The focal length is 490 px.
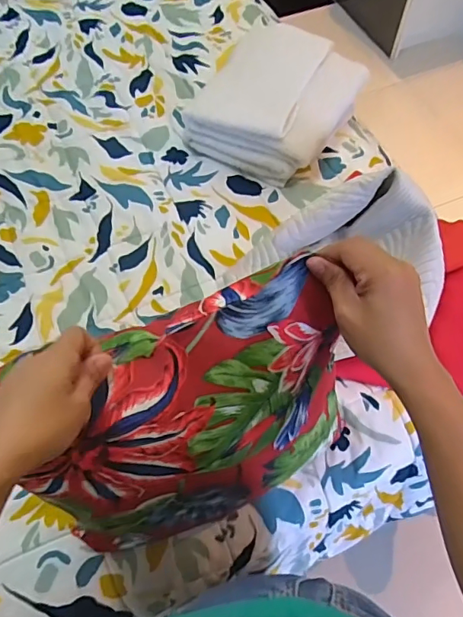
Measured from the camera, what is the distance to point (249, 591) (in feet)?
1.35

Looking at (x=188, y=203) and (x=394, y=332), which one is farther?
(x=188, y=203)

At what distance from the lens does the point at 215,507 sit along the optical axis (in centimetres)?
52.6

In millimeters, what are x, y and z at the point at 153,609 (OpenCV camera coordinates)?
(-101, 389, 634)

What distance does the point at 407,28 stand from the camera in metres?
1.89

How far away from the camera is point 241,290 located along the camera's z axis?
1.378 ft

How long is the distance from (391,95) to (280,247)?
1.45 m

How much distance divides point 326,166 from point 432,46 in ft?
4.77

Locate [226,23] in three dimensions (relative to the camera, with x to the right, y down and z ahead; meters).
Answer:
(-0.011, -0.646, 1.112)

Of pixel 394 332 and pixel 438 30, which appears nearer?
pixel 394 332

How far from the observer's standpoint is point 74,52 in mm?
1061

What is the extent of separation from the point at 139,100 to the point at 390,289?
2.717ft

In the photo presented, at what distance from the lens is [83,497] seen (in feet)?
1.36

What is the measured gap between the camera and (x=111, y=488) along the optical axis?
16.06 inches

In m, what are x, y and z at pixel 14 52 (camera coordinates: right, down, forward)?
(-0.473, -0.555, 1.067)

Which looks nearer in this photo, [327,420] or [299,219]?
[327,420]

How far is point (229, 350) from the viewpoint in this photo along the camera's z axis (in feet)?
1.31

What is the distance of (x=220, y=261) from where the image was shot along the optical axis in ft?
2.71

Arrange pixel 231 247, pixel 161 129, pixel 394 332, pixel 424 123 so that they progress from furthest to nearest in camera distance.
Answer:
pixel 424 123 → pixel 161 129 → pixel 231 247 → pixel 394 332

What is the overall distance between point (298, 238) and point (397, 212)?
0.483 ft

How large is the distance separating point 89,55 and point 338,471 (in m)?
0.97

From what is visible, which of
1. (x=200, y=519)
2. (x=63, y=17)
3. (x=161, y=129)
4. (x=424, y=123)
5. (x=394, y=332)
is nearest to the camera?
(x=394, y=332)

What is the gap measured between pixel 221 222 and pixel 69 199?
28.0cm
